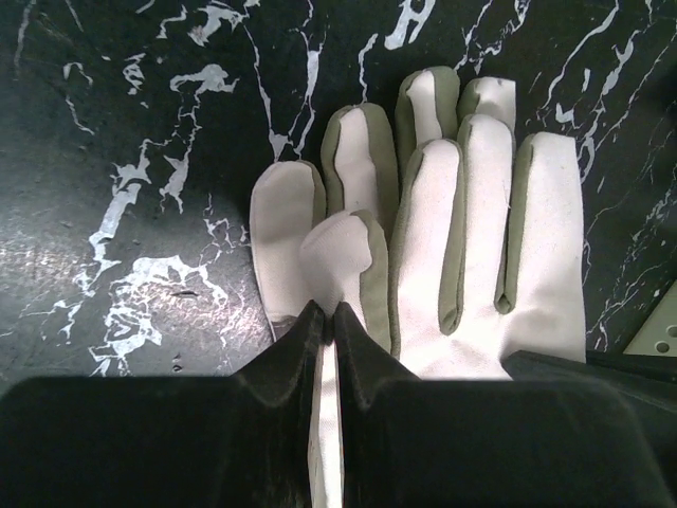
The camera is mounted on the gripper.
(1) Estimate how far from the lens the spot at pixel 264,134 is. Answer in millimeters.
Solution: Somewhere near 167mm.
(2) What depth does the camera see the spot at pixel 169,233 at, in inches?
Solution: The spot at pixel 169,233 sits about 6.6in away.
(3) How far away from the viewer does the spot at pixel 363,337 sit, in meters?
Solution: The spot at pixel 363,337 sits about 0.106m away.
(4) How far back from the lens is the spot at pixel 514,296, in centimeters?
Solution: It's roughly 19.2cm from the lens.
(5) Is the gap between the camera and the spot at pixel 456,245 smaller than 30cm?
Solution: yep
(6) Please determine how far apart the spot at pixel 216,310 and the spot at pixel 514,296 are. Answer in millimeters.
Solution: approx 137mm
